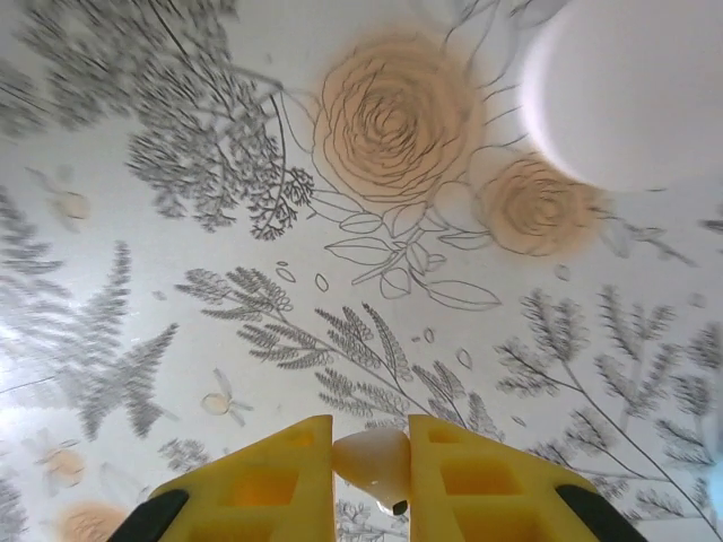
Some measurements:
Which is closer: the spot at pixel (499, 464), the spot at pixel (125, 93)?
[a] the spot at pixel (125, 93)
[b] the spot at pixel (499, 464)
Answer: [b] the spot at pixel (499, 464)
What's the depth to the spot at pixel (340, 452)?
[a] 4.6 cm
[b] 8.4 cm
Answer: [b] 8.4 cm
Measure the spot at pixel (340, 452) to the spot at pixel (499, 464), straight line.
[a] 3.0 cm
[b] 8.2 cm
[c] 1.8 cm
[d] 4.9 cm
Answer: [a] 3.0 cm
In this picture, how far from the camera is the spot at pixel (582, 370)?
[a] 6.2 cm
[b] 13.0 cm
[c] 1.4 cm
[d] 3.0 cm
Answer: [b] 13.0 cm
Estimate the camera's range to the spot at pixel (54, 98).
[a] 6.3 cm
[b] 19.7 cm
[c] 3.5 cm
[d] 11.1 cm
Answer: [d] 11.1 cm
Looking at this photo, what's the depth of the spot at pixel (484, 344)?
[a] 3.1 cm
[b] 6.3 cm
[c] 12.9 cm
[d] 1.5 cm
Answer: [c] 12.9 cm
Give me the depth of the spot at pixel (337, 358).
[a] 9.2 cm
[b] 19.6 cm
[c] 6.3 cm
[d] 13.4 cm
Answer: [d] 13.4 cm
